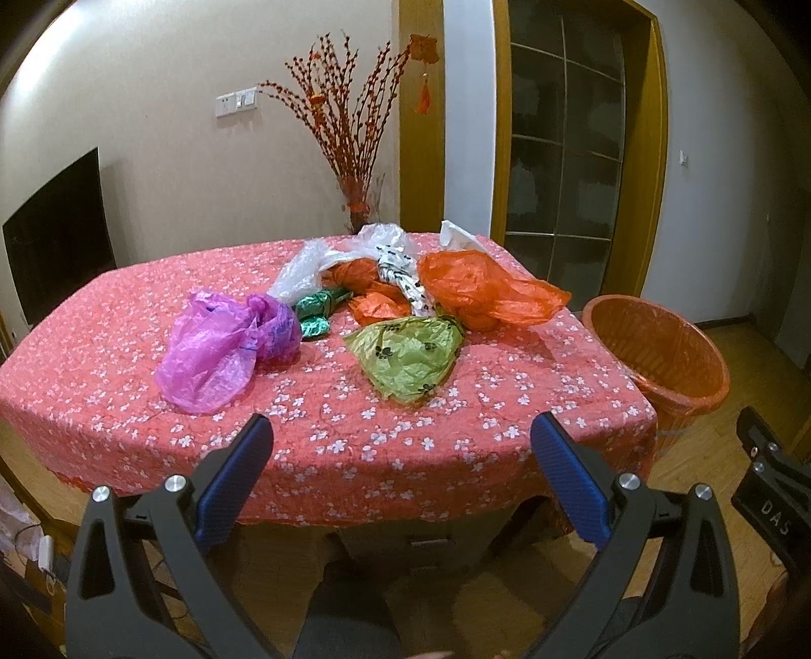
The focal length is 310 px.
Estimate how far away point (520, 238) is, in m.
1.507
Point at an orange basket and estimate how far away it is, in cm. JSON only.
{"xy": [660, 335], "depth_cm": 43.7}
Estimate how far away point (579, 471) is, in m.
0.072
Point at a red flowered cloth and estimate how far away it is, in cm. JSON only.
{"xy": [353, 456], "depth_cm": 20.4}
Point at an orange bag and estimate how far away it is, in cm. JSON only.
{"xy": [471, 287], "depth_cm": 31.6}
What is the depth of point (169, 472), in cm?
19.7
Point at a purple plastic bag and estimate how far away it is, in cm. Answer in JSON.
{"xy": [218, 339], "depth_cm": 25.5}
